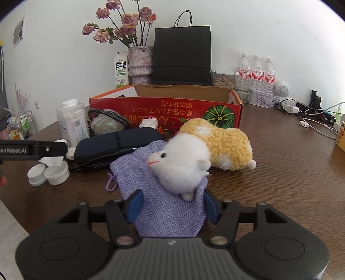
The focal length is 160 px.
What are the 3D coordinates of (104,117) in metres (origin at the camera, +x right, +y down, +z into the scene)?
(-0.123, -0.068, 0.262)

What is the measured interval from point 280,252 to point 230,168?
0.160m

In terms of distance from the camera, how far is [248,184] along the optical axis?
18.8 centimetres

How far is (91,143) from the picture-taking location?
0.740 feet

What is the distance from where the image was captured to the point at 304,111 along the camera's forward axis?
559 mm

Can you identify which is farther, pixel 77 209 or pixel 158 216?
pixel 158 216

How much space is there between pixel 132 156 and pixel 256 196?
0.166 meters

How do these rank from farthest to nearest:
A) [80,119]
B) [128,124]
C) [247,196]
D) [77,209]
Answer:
[128,124] → [80,119] → [247,196] → [77,209]

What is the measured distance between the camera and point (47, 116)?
1.164m

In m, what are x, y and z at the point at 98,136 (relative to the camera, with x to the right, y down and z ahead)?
(-0.123, -0.031, 0.244)

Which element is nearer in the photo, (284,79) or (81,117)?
(81,117)

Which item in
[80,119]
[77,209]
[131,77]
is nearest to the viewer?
[77,209]

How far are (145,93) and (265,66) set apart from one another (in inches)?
22.45

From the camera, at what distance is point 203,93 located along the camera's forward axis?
46.8 cm

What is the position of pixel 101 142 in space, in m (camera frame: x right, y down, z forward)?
(-0.110, -0.021, 0.229)

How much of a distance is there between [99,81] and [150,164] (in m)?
0.961

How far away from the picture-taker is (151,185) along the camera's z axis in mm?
177

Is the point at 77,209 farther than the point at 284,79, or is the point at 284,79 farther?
the point at 284,79

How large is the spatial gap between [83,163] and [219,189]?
185mm

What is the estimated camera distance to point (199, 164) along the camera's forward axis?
15.1cm

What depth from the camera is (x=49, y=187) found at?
178mm

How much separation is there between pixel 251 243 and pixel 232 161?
14.6 centimetres

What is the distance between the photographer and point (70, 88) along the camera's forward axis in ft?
3.093
